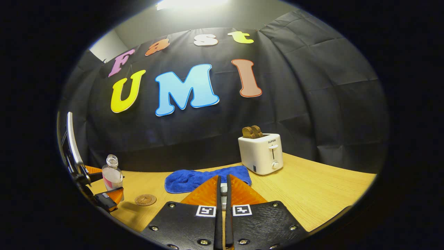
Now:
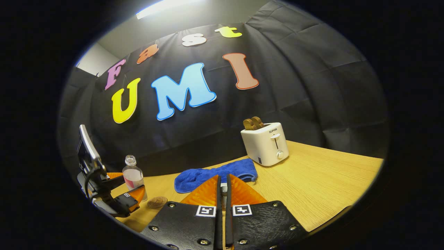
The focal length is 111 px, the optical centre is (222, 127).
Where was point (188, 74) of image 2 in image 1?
[194, 73]
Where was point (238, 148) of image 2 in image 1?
[233, 154]
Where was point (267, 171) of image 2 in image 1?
[261, 179]
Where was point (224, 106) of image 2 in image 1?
[225, 111]
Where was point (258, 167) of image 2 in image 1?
[252, 175]
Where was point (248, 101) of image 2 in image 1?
[249, 109]
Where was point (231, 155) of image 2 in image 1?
[225, 160]
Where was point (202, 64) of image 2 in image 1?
[209, 66]
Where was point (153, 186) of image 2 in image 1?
[141, 183]
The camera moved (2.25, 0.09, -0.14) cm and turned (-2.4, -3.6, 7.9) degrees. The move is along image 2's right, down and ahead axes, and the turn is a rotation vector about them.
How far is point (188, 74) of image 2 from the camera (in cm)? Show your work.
In image 1: (194, 73)
Lens distortion: too large to triangulate
Depth by eye ≈ 49.3 cm
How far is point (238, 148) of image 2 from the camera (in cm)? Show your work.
In image 1: (233, 154)
Lens distortion: small
With the camera's turn undone = (233, 154) rotated by (2.4, 3.6, -7.9) degrees = (243, 147)
Shift in x = 243 − 238 = 5 px, too small to triangulate
Depth by eye ≈ 49.5 cm
